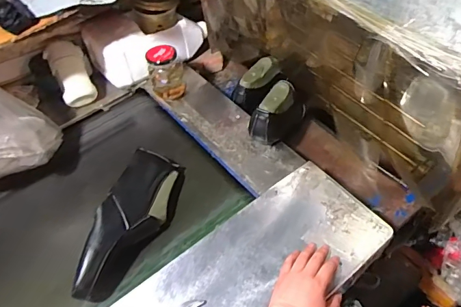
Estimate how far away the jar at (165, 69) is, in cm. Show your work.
Opposite edges: (160, 44), (171, 100)
Actual size parallel to the image plane ≈ 13.6 cm
Apparent size = √((171 − 160)² + (100 − 44)²) = 57 px
Focal length ≈ 400 px
Depth = focal length × actual size ÷ apparent size = 400 × 13.6 ÷ 57 = 95.4 cm
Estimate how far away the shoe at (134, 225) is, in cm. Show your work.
Opposite edges: (170, 159), (79, 299)
Actual size parallel to the image plane ≈ 30.4 cm
Apparent size = √((170 − 79)² + (299 − 159)²) = 167 px
Depth = focal length × actual size ÷ apparent size = 400 × 30.4 ÷ 167 = 72.8 cm
